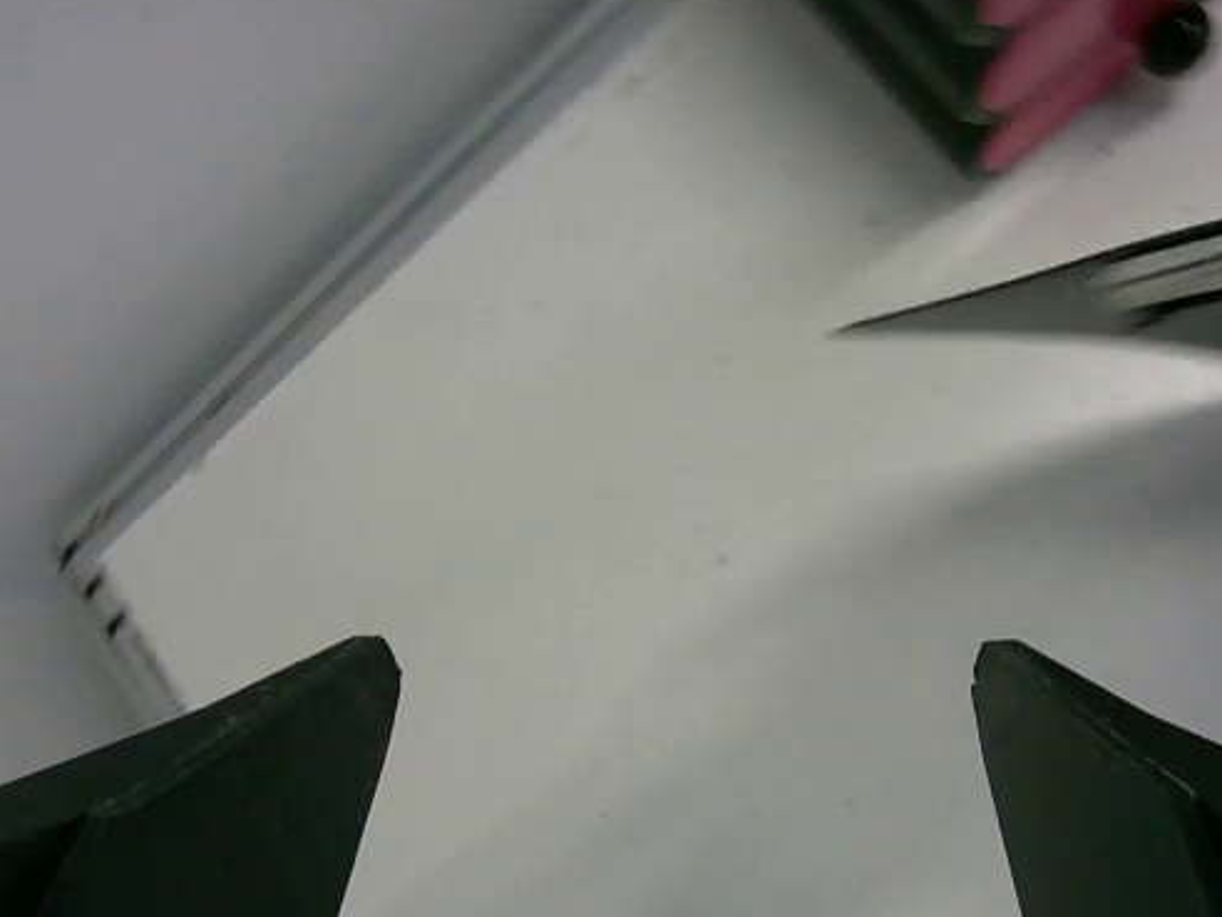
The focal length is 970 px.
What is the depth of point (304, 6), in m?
0.449
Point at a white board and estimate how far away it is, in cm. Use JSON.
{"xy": [689, 552], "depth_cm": 48.2}
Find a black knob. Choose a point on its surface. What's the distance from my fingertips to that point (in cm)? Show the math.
Where the fingertips would meet: pixel (681, 659), depth ≈ 14.9 cm
Black knob: pixel (1173, 41), depth ≈ 39.5 cm
Ahead = object depth - fingertip depth = 39.5 - 14.9 = 24.6 cm
Right of the fingertips ≈ 19.3 cm
Down from the fingertips ≈ -22.7 cm
Distance = sqrt(ahead^2 + right^2 + down^2) = sqrt(24.6^2 + 19.3^2 + (-22.7)^2) = 38.6 cm
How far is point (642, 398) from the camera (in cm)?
49.2
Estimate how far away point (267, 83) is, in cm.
46.9
